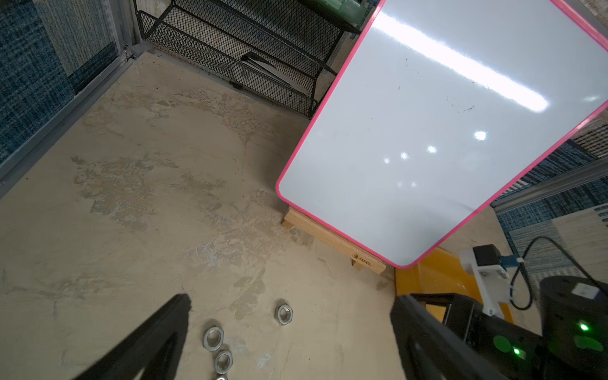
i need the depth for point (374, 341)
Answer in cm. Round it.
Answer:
35
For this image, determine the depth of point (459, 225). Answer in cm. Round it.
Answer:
32
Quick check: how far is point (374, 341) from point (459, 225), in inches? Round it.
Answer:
9
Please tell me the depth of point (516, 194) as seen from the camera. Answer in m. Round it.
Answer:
0.72
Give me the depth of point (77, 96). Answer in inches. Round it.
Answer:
15
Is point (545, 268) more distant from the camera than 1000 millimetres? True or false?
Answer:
False.
